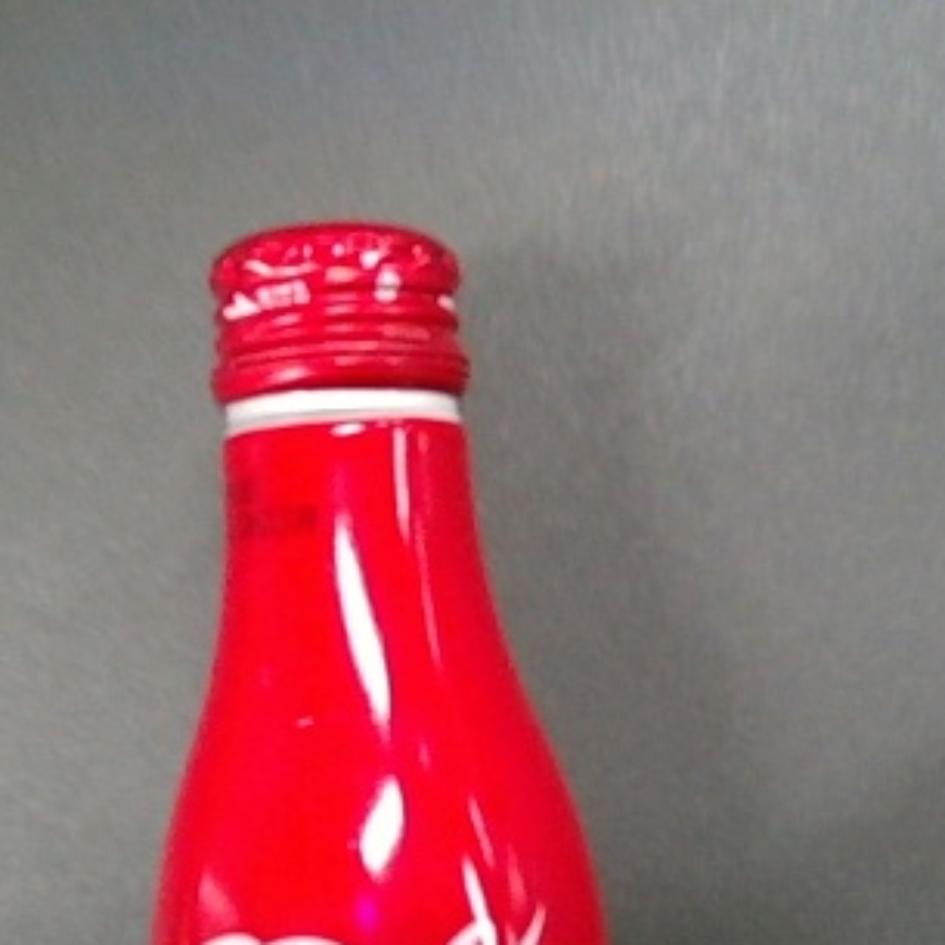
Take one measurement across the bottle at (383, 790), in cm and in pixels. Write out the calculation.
Real size: about 3.9 cm
Edge pixels: (181, 790), (565, 790)
Size in pixels = 565 - 181 = 384 px
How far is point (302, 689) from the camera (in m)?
0.11
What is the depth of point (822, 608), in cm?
16.4
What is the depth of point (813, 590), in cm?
16.4
